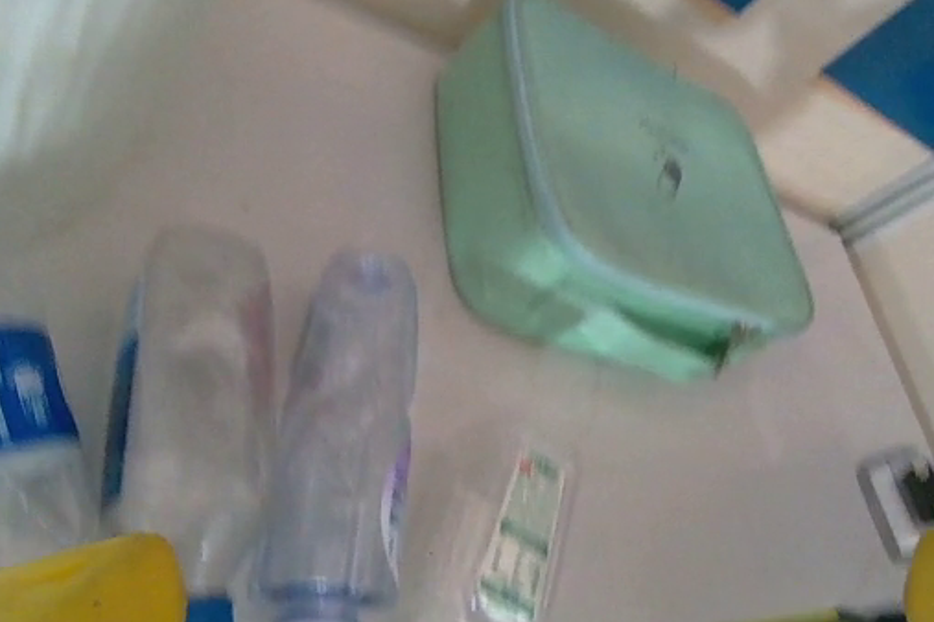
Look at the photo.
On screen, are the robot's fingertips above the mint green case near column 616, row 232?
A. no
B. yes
A

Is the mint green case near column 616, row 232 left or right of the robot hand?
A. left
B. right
B

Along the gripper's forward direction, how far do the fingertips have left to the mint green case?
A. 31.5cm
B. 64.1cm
A

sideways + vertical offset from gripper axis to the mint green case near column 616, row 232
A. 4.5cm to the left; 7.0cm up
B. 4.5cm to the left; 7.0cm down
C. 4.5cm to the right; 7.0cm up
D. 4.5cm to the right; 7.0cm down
D

